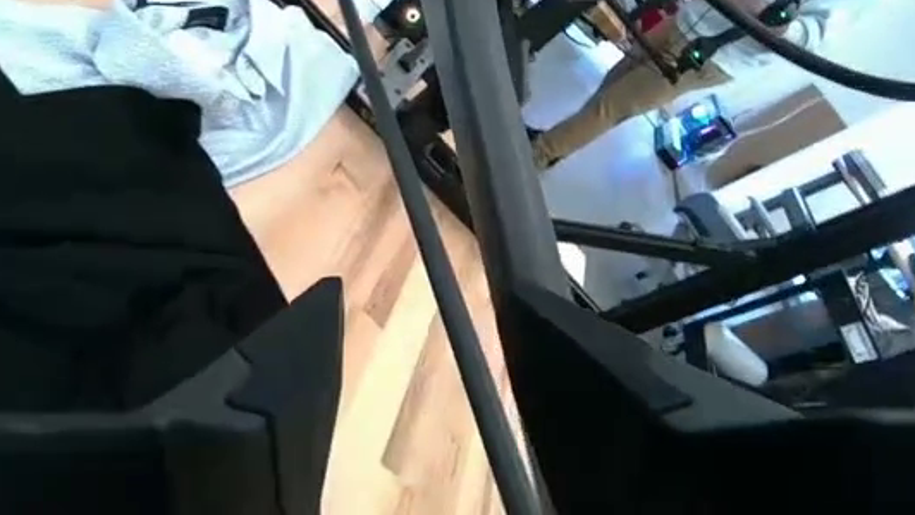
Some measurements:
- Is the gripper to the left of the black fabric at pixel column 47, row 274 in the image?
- no
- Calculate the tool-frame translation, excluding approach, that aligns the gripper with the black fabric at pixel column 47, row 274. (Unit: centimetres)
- You'd move 19.6 cm to the left and 8.5 cm down.
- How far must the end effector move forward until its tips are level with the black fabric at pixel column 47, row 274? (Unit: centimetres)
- 18.2 cm or so.
